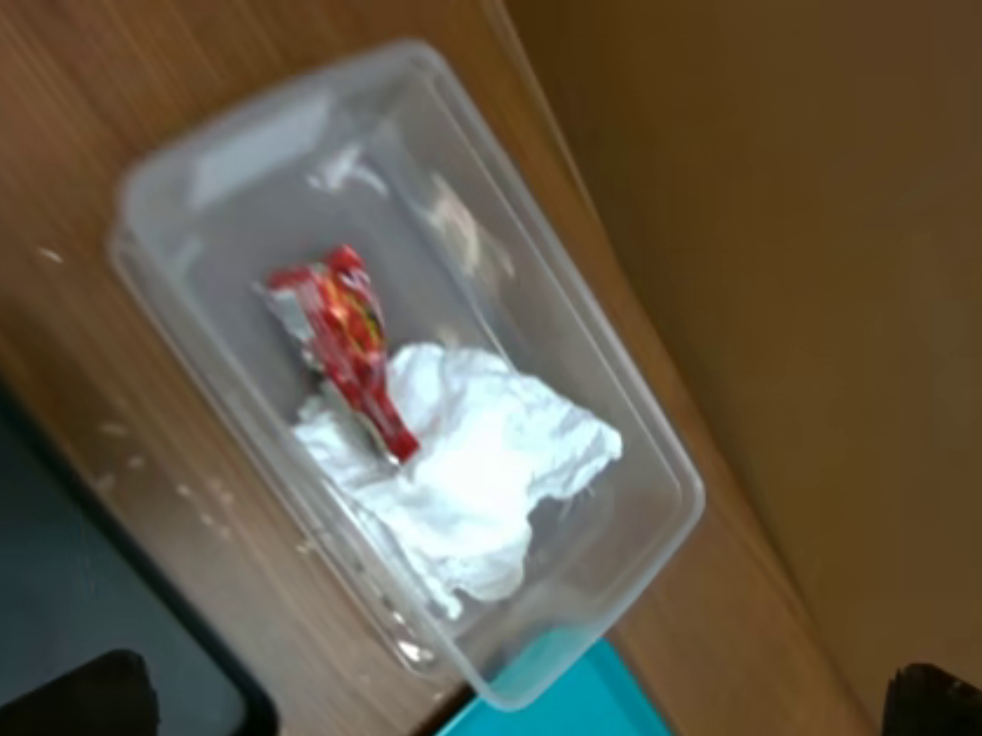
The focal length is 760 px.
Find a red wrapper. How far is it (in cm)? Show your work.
Position in the image: (319, 294)
Edge pixels: (309, 266), (373, 433)
Span in pixels = √((373 - 309)² + (433 - 266)²) = 179 px
Actual span ≈ 10.5 cm
Depth = focal length × actual span / span in pixels = 760 × 10.5 / 179 = 44.6 cm
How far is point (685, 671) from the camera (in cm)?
58.3
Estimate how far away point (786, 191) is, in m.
0.457
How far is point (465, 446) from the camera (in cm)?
45.8
